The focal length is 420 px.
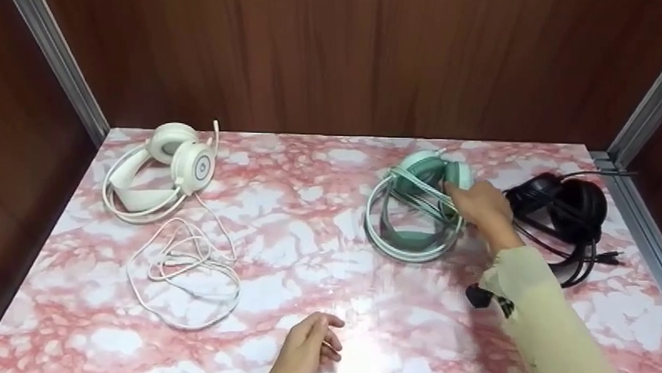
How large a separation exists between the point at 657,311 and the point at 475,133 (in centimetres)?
44.7

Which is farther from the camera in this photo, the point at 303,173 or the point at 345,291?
the point at 303,173

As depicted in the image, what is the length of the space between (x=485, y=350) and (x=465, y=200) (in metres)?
0.24

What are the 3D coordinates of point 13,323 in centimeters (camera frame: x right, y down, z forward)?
(-52.5, 22.4, 69.4)

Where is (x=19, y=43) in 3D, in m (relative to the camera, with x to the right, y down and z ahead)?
(-0.565, -0.259, 0.724)

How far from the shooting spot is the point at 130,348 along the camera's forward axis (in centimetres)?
67.6

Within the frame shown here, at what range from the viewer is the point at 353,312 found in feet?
2.37

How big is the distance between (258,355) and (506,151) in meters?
0.67

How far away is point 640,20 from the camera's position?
2.433 feet

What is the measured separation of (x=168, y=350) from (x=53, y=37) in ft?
2.03

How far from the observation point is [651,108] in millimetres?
866

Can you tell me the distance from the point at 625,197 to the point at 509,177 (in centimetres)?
23.8

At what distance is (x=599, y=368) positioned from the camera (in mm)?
458

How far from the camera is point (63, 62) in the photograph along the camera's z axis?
2.676ft

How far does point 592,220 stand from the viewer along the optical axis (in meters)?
0.75

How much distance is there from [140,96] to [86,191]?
0.769ft

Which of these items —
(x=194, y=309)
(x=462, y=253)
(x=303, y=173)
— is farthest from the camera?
(x=303, y=173)

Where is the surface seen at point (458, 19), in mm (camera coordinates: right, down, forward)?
(228, -302, 752)

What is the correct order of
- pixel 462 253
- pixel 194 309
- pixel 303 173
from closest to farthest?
pixel 194 309 < pixel 462 253 < pixel 303 173

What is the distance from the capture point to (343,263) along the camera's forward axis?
30.61 inches

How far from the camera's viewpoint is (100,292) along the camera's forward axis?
73.3 cm

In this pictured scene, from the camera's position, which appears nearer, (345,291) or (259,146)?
(345,291)

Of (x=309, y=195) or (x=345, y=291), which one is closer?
(x=345, y=291)
